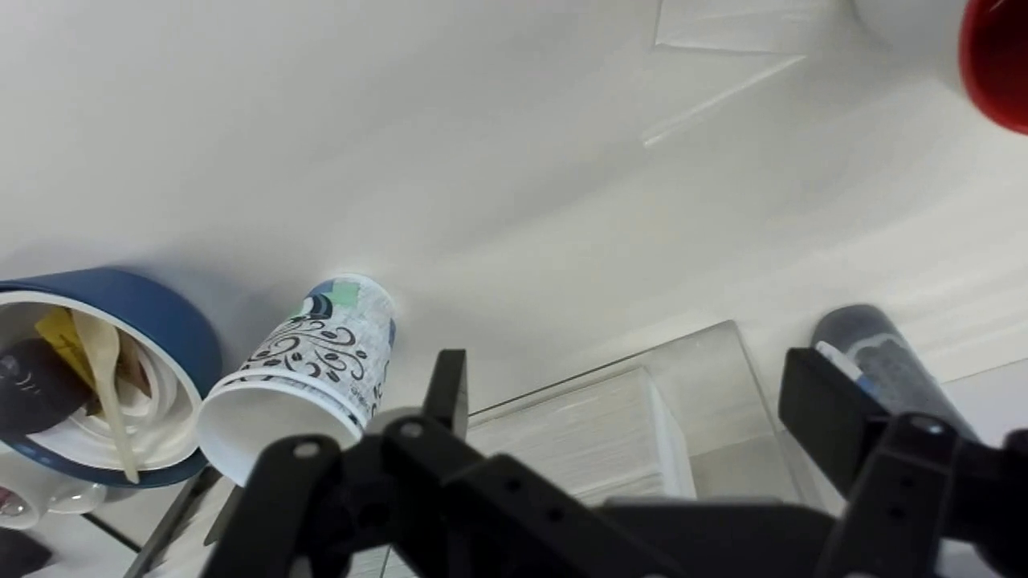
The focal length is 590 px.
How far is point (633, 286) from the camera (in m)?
0.377
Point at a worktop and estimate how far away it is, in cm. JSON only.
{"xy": [498, 201], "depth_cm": 34.9}
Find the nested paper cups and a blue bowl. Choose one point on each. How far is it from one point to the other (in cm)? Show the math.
Nested paper cups: pixel (322, 348), depth: about 30.8 cm
Blue bowl: pixel (181, 326), depth: about 37.8 cm
Difference across the image: about 11.4 cm
Depth difference = 37.8 - 30.8 = 7.0 cm
Total distance = sqrt(difference across the image^2 + depth difference^2) = sqrt(11.4^2 + 7.0^2) = 13.4 cm
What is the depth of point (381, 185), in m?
0.349
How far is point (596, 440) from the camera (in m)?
0.379
